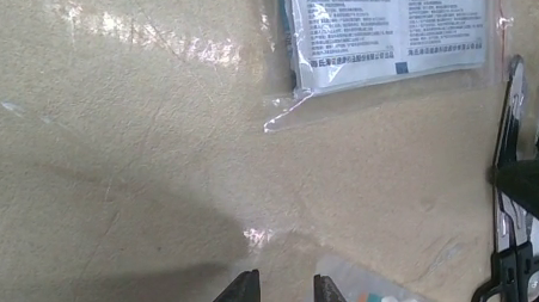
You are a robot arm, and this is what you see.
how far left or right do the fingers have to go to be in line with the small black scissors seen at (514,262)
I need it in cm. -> Right by 11.7 centimetres
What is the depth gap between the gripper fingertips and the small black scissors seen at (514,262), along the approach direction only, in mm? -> 61 millimetres
